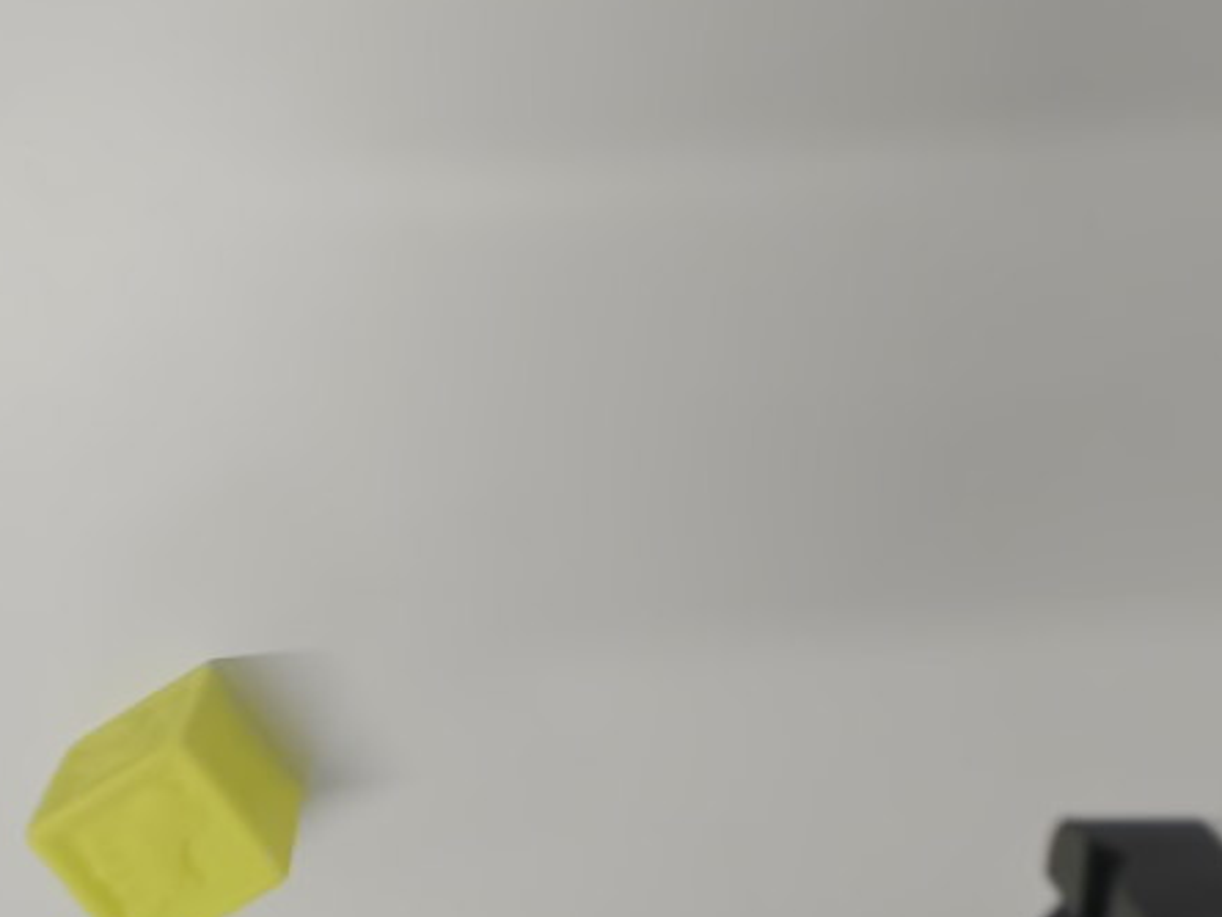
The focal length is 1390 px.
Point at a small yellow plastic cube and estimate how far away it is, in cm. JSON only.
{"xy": [166, 816], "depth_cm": 39.9}
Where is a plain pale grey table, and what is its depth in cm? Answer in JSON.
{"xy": [708, 362], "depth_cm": 42.0}
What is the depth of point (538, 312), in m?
0.41
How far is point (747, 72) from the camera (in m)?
0.40
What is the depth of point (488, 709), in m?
0.45
